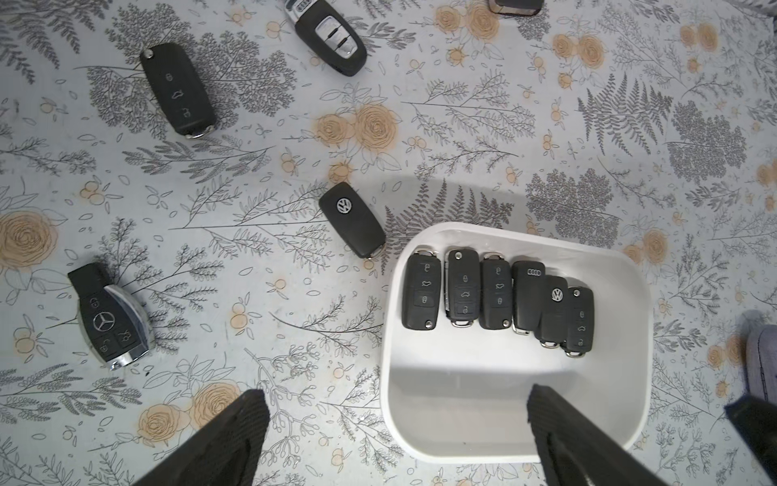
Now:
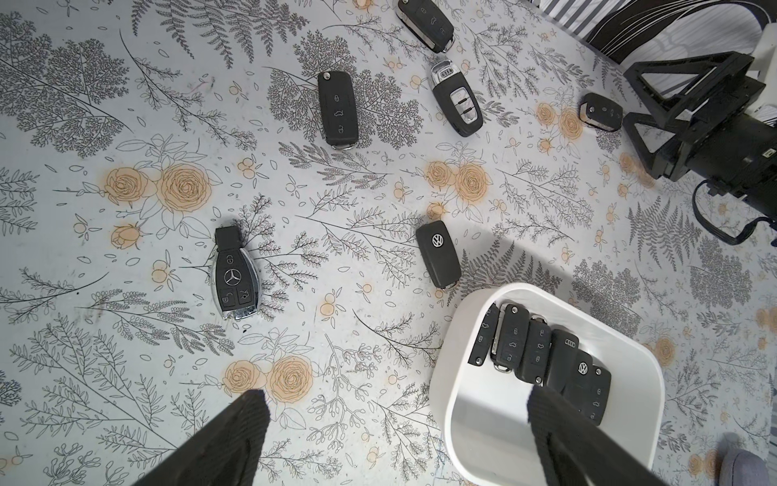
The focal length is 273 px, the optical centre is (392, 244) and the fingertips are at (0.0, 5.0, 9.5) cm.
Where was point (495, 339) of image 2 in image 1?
[444, 295]
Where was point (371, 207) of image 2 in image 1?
[259, 192]
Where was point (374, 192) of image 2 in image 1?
[258, 174]
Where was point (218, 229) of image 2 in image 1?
[71, 273]
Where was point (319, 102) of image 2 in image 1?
[153, 89]
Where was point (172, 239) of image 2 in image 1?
[27, 301]
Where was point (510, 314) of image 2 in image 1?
[454, 262]
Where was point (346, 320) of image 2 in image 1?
[265, 326]
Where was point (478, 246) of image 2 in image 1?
[402, 196]
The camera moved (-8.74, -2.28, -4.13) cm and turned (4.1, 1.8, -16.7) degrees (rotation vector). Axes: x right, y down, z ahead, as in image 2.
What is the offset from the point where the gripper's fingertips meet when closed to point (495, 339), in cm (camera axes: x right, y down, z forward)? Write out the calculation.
In image 1: (444, 295)
Lens distortion: small
Without the rotation = (444, 295) rotated by (-4.1, -1.8, 16.7) degrees = (416, 327)
Shift in x = 416 - 495 = -79 px
Pixels from centre = 416 - 392 = 24 px
Depth = (focal length · move right - pixels from centre · move ahead) / shift = (273 · (-8.74) - 24 · (-4.13)) / (-79) = (-2386.02 - (-99.12)) / (-79) = -2286.9 / (-79) = 28.9 cm
Right of the camera ≈ 10.9 cm
Down from the camera ≈ 9.4 cm
From the fingertips = (right, down, depth) - fingertips = (10.9, 9.4, 28.9) - (0.0, 5.0, 9.5) = (10.9, 4.4, 19.4) cm
Between the fingers? no
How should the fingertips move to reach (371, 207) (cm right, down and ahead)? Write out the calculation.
In image 1: (259, 192)
Lens distortion: small
Without the rotation = (259, 192) rotated by (-4.1, -1.8, 16.7) degrees = (268, 174)
Shift in x = 268 - 371 = -103 px
Pixels from centre = 268 - 392 = -124 px
Depth = (focal length · move right - pixels from centre · move ahead) / shift = (273 · (-8.74) - (-124) · (-4.13)) / (-103) = (-2386.02 - 512.12) / (-103) = -2898.14 / (-103) = 28.1 cm
Right of the camera ≈ -2.2 cm
Down from the camera ≈ -3.6 cm
From the fingertips = (right, down, depth) - fingertips = (-2.2, -3.6, 28.1) - (0.0, 5.0, 9.5) = (-2.2, -8.6, 18.6) cm
Between the fingers? no
